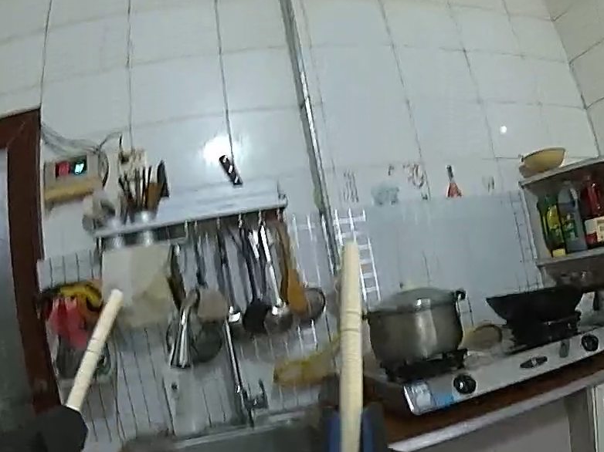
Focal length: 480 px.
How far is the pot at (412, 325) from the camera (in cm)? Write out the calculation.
True span ≈ 17.9 cm
Opposite edges: (410, 289), (427, 358)
Span in the image = √((427 - 410)² + (358 - 289)²) = 71 px
Distance = focal length · true span / span in the image = 480 · 17.9 / 71 = 121.0 cm
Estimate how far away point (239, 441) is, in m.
1.173
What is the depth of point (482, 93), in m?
1.766
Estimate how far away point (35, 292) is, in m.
1.272
